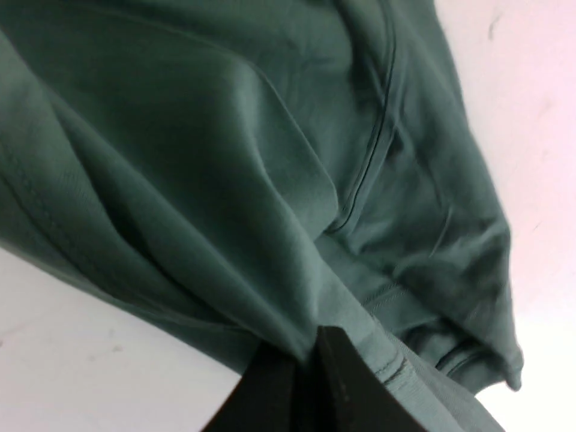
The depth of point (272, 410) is 8.1 cm.
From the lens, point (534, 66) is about 33.5 cm away.
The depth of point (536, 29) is 33.2 cm.
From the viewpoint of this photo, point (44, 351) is 26.9 cm away.
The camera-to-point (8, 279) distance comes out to 26.3 cm.
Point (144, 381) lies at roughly 28.6 cm from the camera.
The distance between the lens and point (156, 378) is 28.8 cm.
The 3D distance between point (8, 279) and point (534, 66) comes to 31.8 cm.
